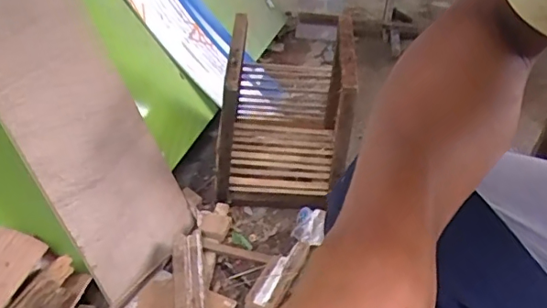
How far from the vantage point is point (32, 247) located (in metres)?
0.887

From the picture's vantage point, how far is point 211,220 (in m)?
1.245

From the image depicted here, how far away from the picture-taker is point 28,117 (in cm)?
84.2

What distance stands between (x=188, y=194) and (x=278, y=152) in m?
0.287

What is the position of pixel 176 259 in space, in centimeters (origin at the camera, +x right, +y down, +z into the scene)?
(-19.2, 20.9, 106.4)

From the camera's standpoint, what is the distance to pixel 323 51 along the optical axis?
2348 mm

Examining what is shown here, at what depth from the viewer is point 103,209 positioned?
1.008 m

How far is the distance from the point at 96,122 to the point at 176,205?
0.291 m

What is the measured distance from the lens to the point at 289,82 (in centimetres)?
153.9

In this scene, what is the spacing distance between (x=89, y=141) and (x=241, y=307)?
432 millimetres

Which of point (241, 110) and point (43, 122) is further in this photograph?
point (241, 110)

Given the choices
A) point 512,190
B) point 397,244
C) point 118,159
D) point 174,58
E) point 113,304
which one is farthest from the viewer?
point 174,58

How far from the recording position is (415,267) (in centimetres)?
21.6

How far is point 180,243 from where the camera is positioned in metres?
1.102

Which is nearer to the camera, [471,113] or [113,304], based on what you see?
[471,113]

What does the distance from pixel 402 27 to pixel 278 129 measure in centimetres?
116.0

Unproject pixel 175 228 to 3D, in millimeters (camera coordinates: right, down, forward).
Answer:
(-218, 166, 1198)

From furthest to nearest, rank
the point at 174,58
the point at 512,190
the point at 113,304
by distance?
the point at 174,58, the point at 113,304, the point at 512,190

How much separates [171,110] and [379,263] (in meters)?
1.290

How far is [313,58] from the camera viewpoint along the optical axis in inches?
91.48

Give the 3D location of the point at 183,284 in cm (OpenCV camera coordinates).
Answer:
(-16.8, 24.4, 100.8)

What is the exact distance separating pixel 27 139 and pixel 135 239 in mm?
319

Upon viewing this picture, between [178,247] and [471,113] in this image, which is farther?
[178,247]
